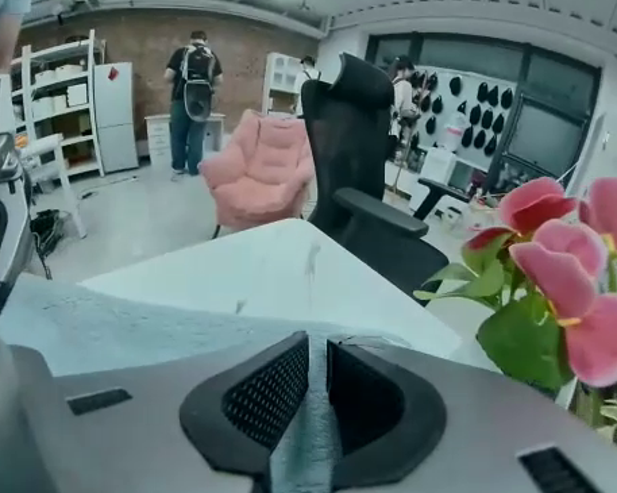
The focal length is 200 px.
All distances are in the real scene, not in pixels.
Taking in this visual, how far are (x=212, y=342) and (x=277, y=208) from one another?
37.34 inches

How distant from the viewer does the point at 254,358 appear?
0.080 metres

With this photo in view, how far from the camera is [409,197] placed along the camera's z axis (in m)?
2.626

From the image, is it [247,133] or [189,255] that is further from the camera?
[247,133]

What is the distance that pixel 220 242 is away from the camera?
0.217 metres

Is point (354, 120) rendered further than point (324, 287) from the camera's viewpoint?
Yes

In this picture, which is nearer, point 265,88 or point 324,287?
point 324,287

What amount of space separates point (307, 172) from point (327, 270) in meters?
0.943

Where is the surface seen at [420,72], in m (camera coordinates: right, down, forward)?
(1.670, -2.616, 2.202)

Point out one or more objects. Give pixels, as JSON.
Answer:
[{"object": "towel", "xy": [305, 454]}]

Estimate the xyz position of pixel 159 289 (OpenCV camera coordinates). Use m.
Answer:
(-0.129, 0.039, 0.156)

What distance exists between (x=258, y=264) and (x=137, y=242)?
5.269ft

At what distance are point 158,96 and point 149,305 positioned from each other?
12.931 feet

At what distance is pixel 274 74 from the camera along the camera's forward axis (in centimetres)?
289.9

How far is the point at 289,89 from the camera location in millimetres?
3179

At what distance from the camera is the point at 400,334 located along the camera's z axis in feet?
0.507

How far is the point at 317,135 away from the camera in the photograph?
0.619 meters

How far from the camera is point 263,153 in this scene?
1333mm
